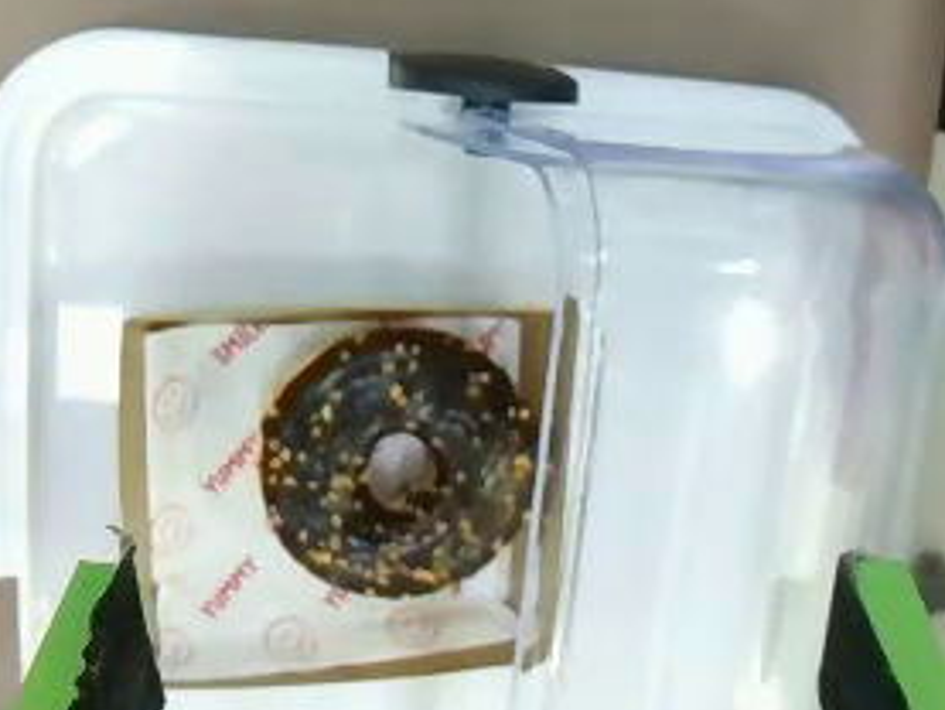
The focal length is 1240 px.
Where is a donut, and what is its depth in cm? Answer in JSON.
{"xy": [397, 465], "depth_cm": 40.3}
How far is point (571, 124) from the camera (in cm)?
39.9
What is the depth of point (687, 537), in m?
0.46
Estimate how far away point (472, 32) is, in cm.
41.2
